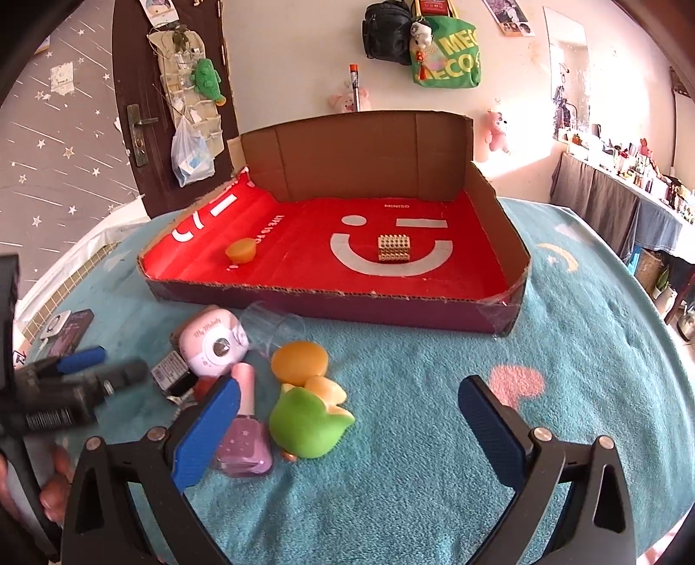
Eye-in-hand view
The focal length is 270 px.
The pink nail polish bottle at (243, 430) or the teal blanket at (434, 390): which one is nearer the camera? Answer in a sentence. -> The pink nail polish bottle sits closer.
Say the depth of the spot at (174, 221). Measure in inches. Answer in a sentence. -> It's 10.6 in away.
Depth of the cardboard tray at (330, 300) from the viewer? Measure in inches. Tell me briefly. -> About 7.2 in from the camera.
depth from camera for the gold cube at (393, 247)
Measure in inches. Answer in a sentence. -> The gold cube at (393, 247) sits about 9.7 in away.
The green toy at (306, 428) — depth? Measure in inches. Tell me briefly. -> Around 4.8 in.
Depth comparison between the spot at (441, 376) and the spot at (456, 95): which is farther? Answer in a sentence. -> The farther one is the spot at (456, 95).
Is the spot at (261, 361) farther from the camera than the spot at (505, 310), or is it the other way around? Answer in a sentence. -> My answer is the spot at (261, 361).
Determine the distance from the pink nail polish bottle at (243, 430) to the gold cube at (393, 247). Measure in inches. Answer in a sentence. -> It comes to 7.8 in.
